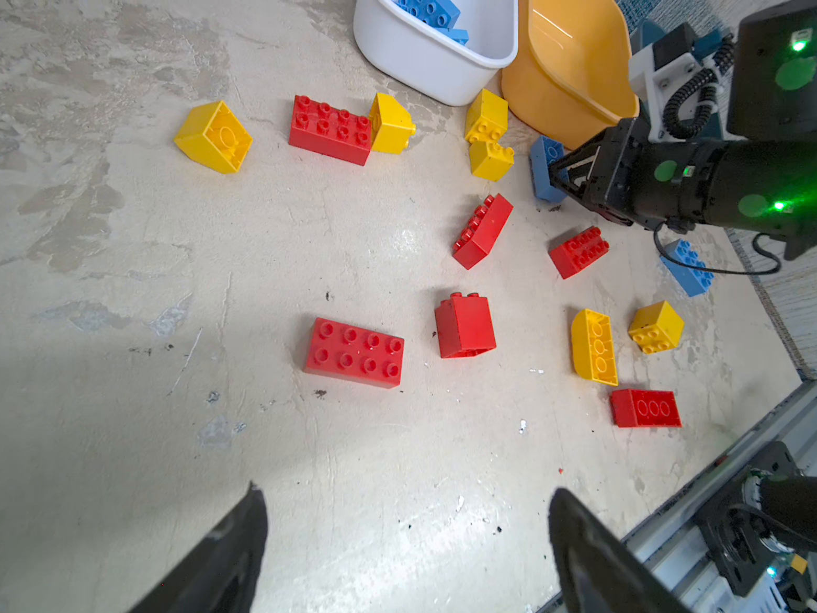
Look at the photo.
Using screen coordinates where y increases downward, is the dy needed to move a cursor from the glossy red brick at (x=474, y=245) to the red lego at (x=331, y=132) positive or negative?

negative

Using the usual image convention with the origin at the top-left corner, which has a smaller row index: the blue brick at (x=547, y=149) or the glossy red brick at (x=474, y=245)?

the blue brick

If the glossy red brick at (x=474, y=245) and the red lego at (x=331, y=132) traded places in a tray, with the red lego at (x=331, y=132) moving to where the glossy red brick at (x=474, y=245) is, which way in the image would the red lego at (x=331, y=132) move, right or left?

right

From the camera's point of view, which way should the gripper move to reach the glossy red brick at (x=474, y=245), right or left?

right

